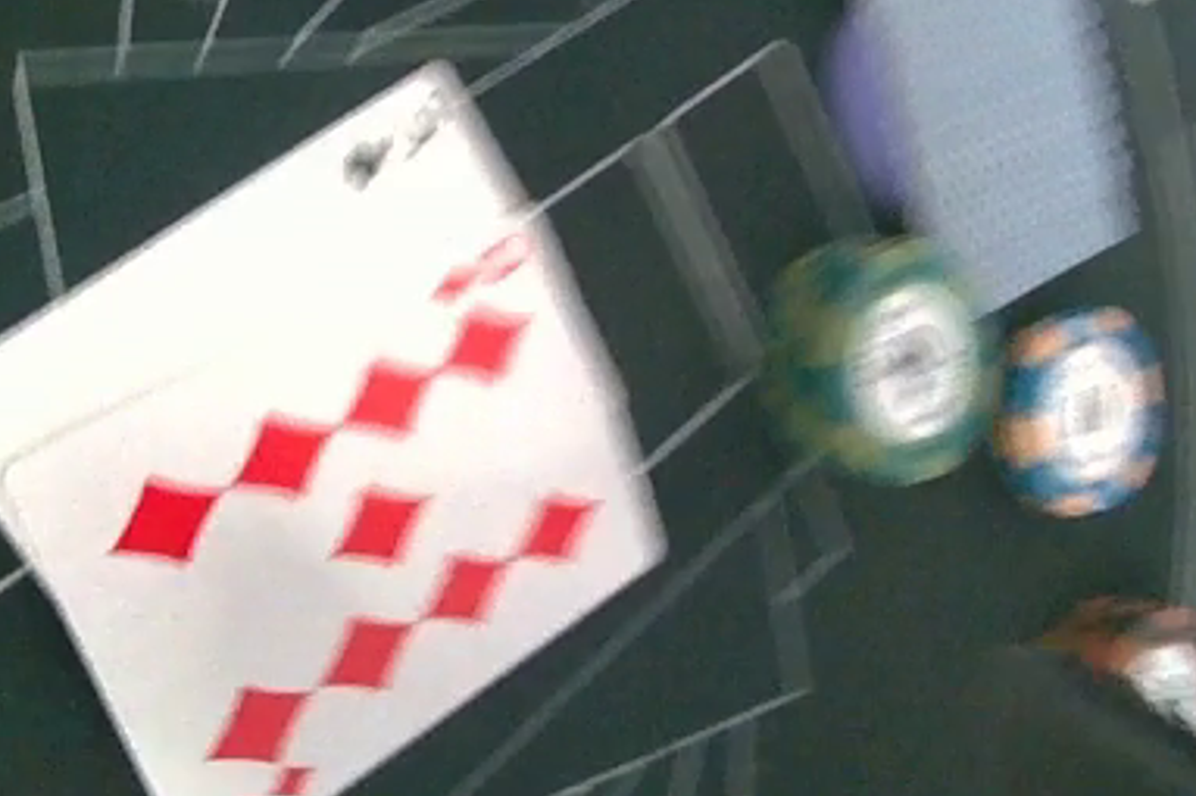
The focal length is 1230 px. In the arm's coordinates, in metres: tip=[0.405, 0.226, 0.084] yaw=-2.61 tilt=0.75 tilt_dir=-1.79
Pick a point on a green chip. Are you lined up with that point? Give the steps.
Green chip: at (882, 357)
Going straight down, the gripper lands at: (175, 587)
Error right in the picture ≈ 0.111 m
Error up in the picture ≈ 0.030 m
Picture right, in the arm's axes = (cos(yaw), sin(yaw)) = (cos(-2.61), sin(-2.61)) = (-0.862, -0.507)
Picture up, in the arm's axes = (-sin(yaw), cos(yaw)) = (0.507, -0.862)
Move = error right * picture right + error up * picture up = 0.111 * (-0.862, -0.507) + 0.030 * (0.507, -0.862) = (-0.080, -0.082) m
Target = tip + move = (0.405, 0.226) + (-0.080, -0.082) = (0.325, 0.144) m
Length of the move = sqrt((-0.080)^2 + (-0.082)^2) = 0.115 m
Lined up (within 0.02 m)? 0.115 >= 0.02, so no
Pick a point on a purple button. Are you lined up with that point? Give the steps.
Purple button: at (866, 117)
Going straight down, the gripper lands at: (175, 587)
Error right in the picture ≈ 0.125 m
Error up in the picture ≈ 0.073 m
Picture right, in the arm's axes = (cos(yaw), sin(yaw)) = (cos(-2.61), sin(-2.61)) = (-0.862, -0.507)
Picture up, in the arm's axes = (-sin(yaw), cos(yaw)) = (0.507, -0.862)
Move = error right * picture right + error up * picture up = 0.125 * (-0.862, -0.507) + 0.073 * (0.507, -0.862) = (-0.071, -0.126) m
Target = tip + move = (0.405, 0.226) + (-0.071, -0.126) = (0.334, 0.100) m
Length of the move = sqrt((-0.071)^2 + (-0.126)^2) = 0.145 m
Lined up (within 0.02 m)? 0.145 >= 0.02, so no
